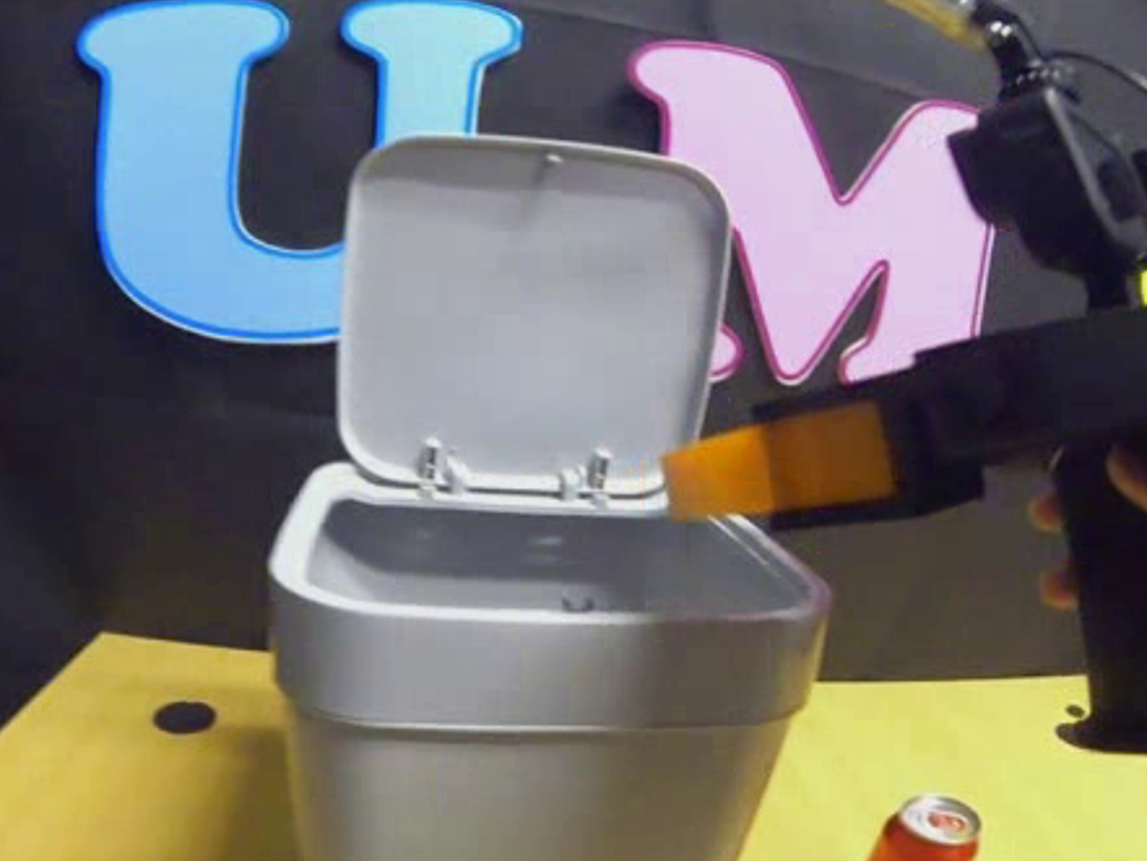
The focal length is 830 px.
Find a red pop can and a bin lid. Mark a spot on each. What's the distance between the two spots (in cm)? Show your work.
Red pop can: pixel (924, 849), depth ≈ 38.5 cm
Bin lid: pixel (531, 251), depth ≈ 38.8 cm
Offset in the image plane ≈ 42.4 cm
Depth offset = 38.8 - 38.5 = 0.3 cm
Total distance = sqrt(offset in the image plane^2 + depth offset^2) = sqrt(42.4^2 + 0.3^2) = 42.4 cm
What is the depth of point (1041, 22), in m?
0.481
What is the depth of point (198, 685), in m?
0.708
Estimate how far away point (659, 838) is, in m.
0.293
